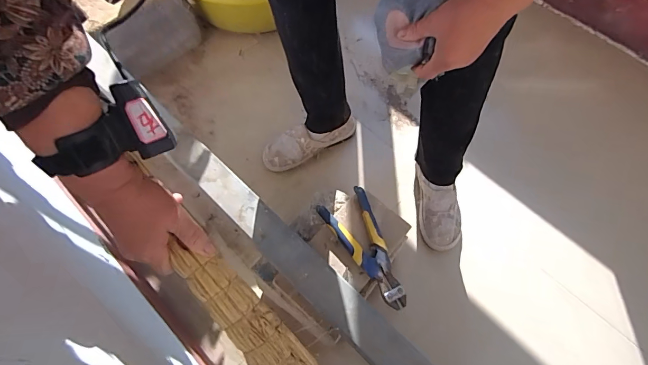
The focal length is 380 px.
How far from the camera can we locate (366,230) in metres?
0.638

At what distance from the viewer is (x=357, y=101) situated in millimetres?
983

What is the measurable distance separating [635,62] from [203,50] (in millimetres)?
1219

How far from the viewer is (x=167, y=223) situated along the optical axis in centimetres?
36.1

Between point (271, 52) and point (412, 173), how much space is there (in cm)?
52.0

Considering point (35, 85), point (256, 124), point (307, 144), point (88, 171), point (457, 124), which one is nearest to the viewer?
point (35, 85)

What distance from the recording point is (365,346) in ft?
1.678

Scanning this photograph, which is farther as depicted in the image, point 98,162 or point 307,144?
point 307,144

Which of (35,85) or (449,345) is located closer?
(35,85)

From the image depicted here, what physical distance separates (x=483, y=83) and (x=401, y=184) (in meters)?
0.295

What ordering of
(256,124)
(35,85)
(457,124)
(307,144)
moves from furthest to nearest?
1. (256,124)
2. (307,144)
3. (457,124)
4. (35,85)

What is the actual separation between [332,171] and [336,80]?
225 millimetres

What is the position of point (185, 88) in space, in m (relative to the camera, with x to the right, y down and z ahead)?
(-0.367, -0.248, 0.994)

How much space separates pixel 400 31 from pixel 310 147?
1.370ft

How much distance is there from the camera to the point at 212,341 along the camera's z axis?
2.373 ft

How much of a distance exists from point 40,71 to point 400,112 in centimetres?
79.8

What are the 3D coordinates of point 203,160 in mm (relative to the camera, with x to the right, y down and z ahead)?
(-207, -38, 644)

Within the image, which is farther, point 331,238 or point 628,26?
point 628,26

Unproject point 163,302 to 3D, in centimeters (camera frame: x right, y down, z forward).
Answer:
(-32.1, 24.0, 75.3)

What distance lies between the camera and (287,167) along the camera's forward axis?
0.861m

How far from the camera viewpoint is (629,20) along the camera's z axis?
1007mm

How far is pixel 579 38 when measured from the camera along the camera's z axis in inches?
43.87

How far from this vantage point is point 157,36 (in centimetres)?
96.4
